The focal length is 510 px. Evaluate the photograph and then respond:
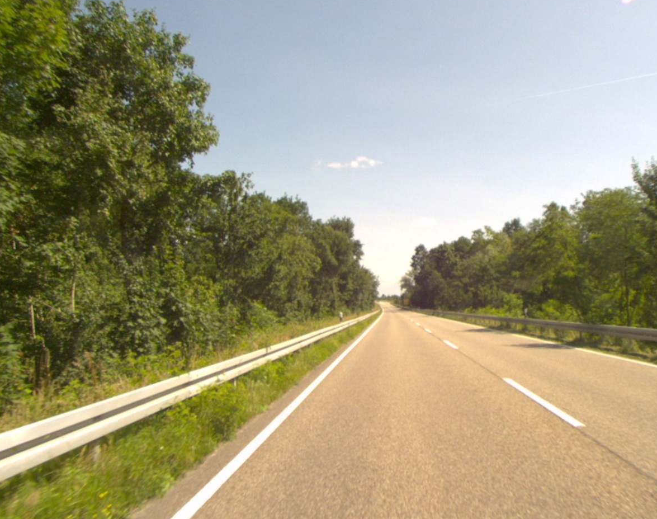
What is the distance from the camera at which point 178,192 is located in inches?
512

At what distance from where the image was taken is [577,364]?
12192 millimetres

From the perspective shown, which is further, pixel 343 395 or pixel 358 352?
pixel 358 352

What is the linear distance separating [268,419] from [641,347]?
14.3 m

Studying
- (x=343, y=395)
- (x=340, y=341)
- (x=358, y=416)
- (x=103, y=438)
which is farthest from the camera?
(x=340, y=341)

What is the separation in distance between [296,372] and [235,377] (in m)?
2.87

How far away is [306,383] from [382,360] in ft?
15.1

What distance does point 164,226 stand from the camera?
43.0 feet

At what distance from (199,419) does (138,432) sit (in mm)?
1043

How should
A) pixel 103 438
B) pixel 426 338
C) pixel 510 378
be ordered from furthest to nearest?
pixel 426 338 → pixel 510 378 → pixel 103 438

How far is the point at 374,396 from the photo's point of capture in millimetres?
9270

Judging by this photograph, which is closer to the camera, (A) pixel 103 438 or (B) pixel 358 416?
(A) pixel 103 438

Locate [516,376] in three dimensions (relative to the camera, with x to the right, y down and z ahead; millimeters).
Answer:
(4114, 2586, 10578)

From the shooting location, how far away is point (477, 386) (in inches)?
377

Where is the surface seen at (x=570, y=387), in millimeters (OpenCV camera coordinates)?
(4670, 2472, 9194)

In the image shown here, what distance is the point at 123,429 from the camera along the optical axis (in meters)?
5.02

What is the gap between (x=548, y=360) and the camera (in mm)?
13409

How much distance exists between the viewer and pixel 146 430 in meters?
5.42

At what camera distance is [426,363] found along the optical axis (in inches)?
539

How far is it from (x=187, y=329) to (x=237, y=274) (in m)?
25.1

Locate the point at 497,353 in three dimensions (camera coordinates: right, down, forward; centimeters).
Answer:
(548, 306, 1581)

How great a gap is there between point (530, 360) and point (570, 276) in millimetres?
17027
